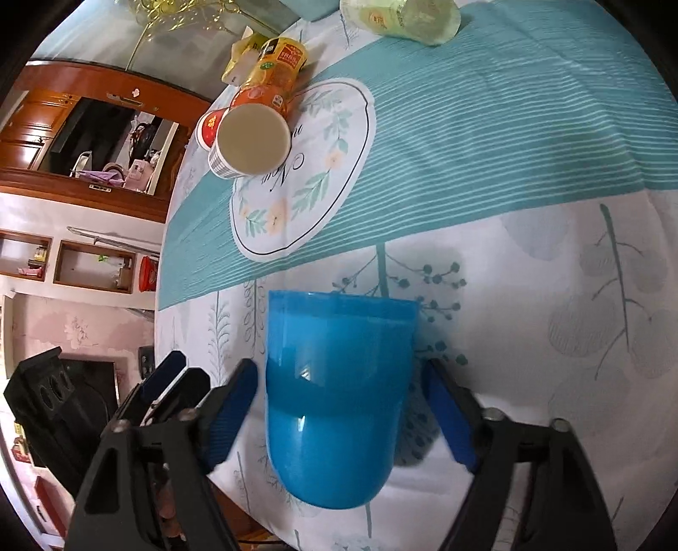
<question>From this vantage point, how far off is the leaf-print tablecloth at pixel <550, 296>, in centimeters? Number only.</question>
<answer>8.5</answer>
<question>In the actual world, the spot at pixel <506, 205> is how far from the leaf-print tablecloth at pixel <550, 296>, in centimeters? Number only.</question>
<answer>4.8</answer>
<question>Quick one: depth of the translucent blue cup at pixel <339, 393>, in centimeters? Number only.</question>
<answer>8.8</answer>
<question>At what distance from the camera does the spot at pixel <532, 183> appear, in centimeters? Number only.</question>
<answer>9.2</answer>
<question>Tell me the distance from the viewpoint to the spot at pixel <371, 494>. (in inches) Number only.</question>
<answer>3.6</answer>
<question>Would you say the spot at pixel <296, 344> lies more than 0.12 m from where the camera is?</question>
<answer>no</answer>
